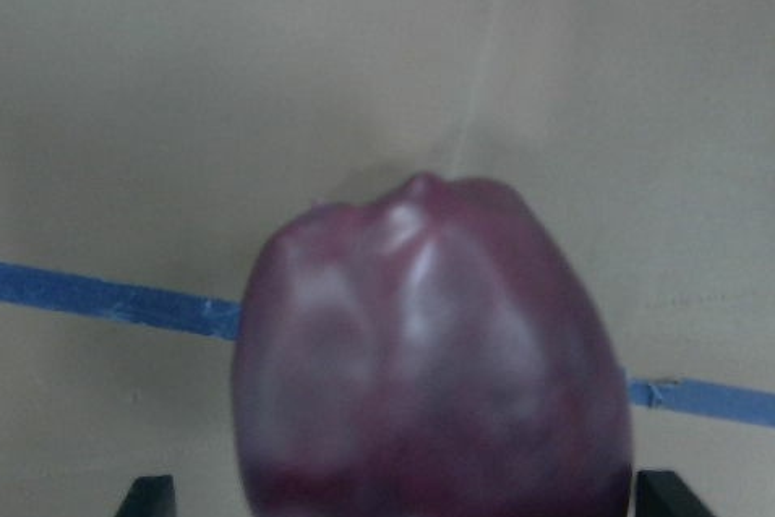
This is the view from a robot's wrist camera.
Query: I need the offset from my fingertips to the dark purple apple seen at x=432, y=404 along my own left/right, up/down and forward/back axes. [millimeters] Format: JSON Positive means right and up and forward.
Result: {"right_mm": 5, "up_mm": 24, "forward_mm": -13}
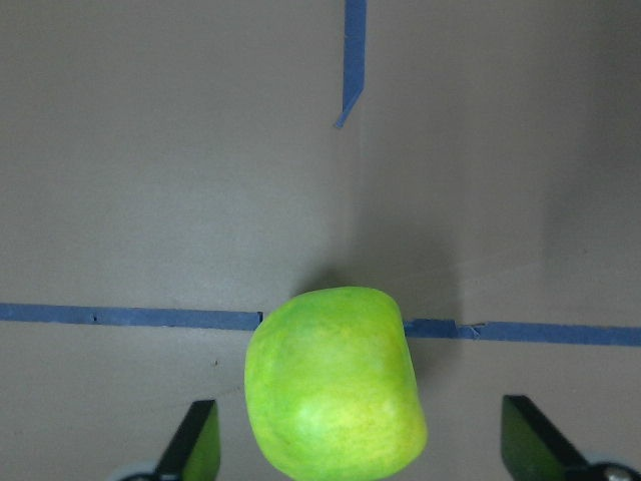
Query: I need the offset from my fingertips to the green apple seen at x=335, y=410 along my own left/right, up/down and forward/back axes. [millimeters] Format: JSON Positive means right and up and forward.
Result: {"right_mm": -7, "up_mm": -7, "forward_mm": 12}
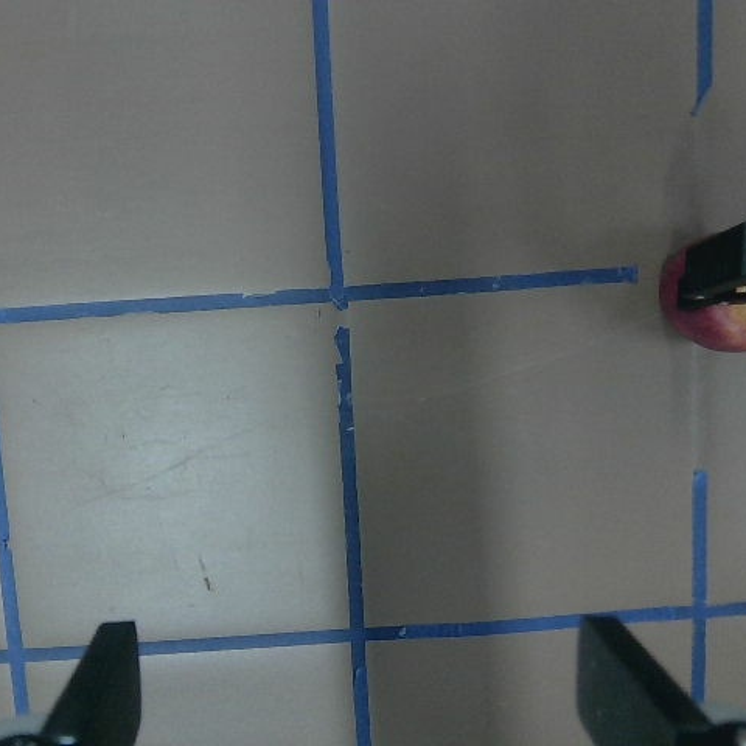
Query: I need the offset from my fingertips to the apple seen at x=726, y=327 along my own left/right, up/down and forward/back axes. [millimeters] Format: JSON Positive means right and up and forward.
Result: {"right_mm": 235, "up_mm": 56, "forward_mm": 269}
